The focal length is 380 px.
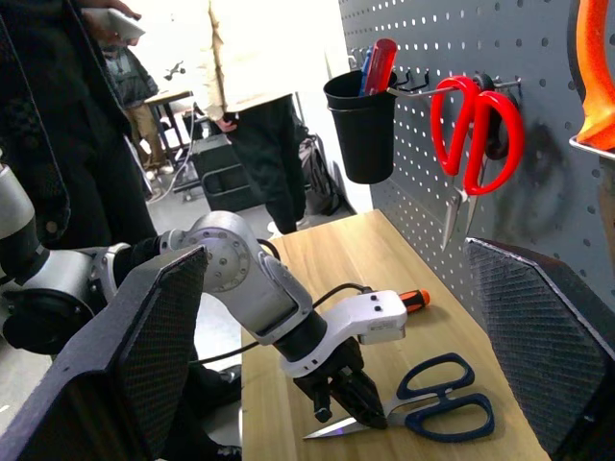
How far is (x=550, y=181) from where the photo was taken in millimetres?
268

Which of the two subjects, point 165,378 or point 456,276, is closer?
point 165,378

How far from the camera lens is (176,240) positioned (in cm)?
31.5

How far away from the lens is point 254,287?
1.039ft

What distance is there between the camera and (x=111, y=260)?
0.324 metres

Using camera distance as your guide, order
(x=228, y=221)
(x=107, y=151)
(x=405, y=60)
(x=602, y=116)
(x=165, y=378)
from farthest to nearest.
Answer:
(x=107, y=151)
(x=405, y=60)
(x=228, y=221)
(x=602, y=116)
(x=165, y=378)

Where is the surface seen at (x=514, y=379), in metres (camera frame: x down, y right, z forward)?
(0.033, 0.047, 0.083)

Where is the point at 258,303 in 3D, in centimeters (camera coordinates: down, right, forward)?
(6.3, -3.8, 32.2)

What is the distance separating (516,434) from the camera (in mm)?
323

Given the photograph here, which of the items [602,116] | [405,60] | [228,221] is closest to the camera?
[602,116]

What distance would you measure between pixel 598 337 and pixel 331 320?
0.300 m

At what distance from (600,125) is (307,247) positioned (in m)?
0.553

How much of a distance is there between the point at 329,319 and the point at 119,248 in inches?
7.91

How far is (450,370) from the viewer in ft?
1.292

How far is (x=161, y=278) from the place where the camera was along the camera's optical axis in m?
0.075

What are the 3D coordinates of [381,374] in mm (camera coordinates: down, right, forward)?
(158, 86, 412)

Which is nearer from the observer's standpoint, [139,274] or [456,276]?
[139,274]

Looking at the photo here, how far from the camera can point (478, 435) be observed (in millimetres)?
328

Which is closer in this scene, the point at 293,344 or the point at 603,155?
the point at 603,155

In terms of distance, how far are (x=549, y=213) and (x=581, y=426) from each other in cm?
25.9

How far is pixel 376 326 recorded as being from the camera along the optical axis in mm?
338

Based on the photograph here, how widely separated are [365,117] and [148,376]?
0.378 metres
